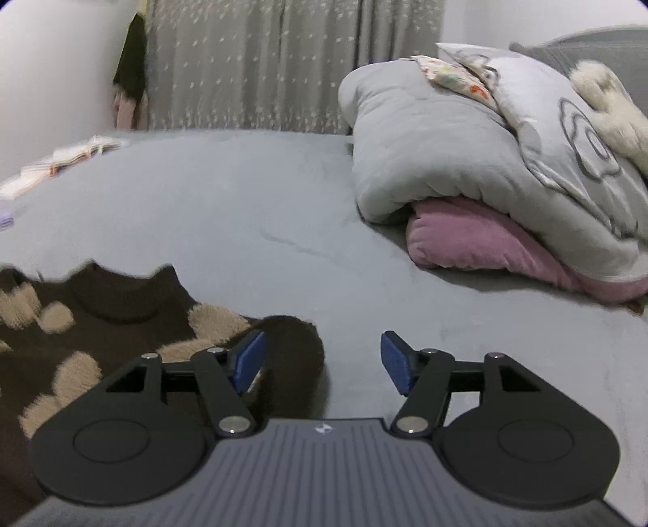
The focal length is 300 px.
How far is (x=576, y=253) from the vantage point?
11.57 inches

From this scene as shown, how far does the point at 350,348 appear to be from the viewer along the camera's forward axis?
243mm

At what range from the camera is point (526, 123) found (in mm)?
297

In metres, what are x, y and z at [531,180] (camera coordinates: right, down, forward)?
(0.236, -0.099, 0.281)

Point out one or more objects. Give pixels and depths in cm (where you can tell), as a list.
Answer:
- rolled grey duvet [457, 154]: 31.3 cm
- cream plush toy [608, 106]
- pink pillow [478, 239]: 31.2 cm
- sweater [105, 324]: 19.8 cm

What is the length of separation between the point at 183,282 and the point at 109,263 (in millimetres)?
125

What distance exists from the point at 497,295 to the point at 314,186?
1.319 feet

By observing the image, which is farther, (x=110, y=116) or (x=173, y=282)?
(x=110, y=116)

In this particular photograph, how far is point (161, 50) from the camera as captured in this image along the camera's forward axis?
169.6 centimetres

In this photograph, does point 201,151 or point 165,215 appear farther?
point 201,151

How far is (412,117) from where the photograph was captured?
0.387 m

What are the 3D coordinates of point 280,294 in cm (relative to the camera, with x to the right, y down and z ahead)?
(-4.6, 2.8, 29.8)

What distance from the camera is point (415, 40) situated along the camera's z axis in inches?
66.50

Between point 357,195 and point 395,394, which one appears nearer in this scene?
point 395,394

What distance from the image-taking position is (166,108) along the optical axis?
1.960 m

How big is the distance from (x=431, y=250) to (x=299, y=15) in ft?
7.188

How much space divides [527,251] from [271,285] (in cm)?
30.4

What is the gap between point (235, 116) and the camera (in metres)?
2.017
